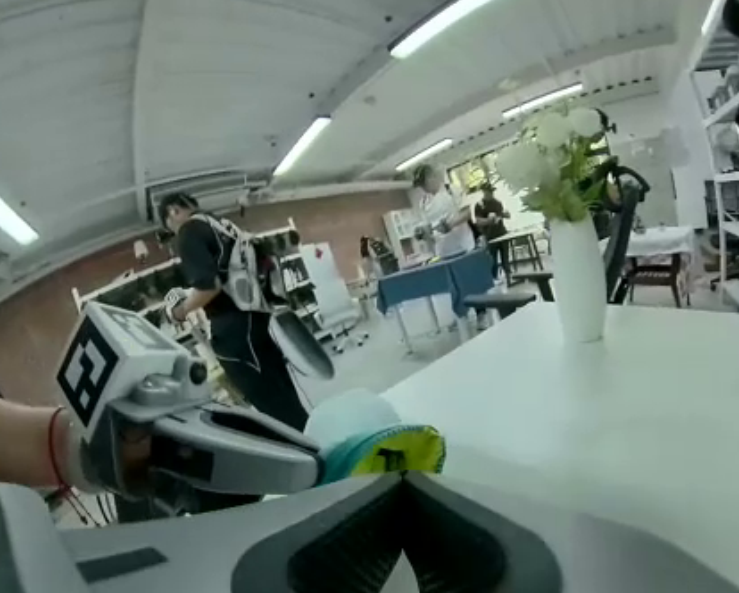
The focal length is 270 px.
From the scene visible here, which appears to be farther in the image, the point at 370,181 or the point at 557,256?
the point at 370,181

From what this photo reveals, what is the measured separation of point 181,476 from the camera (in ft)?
0.406

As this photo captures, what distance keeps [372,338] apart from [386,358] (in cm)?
84.2

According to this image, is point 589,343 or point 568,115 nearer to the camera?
point 568,115

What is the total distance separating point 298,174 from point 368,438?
5.052 meters

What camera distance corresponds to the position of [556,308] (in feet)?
1.578

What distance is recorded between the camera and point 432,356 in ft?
7.724

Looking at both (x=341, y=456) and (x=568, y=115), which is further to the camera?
(x=568, y=115)

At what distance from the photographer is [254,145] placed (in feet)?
10.723

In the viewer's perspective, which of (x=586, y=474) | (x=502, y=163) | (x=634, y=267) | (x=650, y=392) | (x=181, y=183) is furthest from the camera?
(x=181, y=183)

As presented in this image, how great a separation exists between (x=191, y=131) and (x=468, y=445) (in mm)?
3506

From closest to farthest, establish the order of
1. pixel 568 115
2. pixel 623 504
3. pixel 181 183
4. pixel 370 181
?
1. pixel 623 504
2. pixel 568 115
3. pixel 181 183
4. pixel 370 181

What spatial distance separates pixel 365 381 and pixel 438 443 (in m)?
2.329

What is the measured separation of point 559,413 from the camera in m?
0.217

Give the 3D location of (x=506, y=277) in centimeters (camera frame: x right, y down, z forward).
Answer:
(212.2, -34.2, 393.8)

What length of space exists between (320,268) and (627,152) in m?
5.348

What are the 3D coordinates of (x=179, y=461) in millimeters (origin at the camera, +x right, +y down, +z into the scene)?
(-115, 91, 125)

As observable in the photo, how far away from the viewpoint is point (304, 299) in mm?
4132

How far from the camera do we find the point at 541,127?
25.2 cm

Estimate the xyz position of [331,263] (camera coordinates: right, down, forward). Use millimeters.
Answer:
(-623, -539, 4440)

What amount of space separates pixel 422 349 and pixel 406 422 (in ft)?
7.858

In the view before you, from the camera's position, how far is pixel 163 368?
169 mm

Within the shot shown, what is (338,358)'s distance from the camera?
3.335 m
